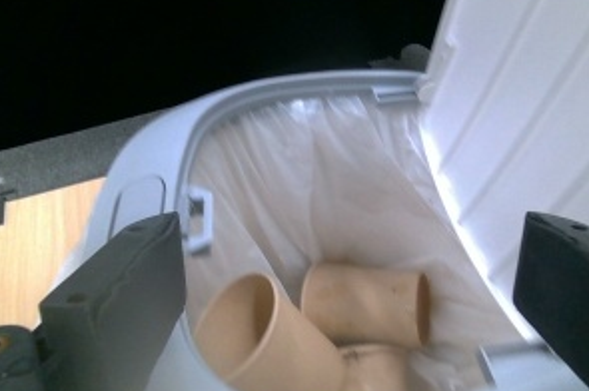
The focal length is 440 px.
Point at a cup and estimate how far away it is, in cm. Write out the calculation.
Position in the image: (366, 304)
Endpoints: (301, 302), (429, 309)
Apparent span = sqrt((429 - 301)^2 + (309 - 302)^2) = 128 px
Actual span: about 9.1 cm
Depth = focal length * actual span / apparent span = 440 * 9.1 / 128 = 31.3 cm
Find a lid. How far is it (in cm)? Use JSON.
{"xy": [578, 86], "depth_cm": 14.3}
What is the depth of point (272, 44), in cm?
153.9
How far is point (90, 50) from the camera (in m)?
1.31
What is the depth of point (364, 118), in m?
0.25
